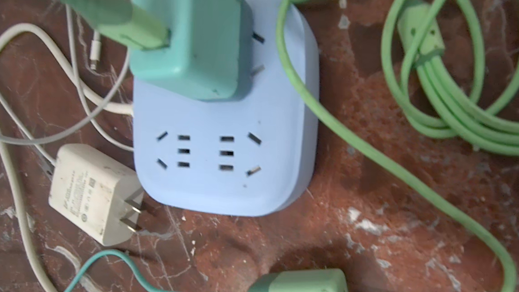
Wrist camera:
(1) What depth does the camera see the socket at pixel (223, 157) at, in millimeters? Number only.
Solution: 146
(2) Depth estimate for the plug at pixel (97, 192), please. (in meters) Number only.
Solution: 0.192
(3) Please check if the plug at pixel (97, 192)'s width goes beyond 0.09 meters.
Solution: No.
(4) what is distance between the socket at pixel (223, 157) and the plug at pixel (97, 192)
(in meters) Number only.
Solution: 0.099
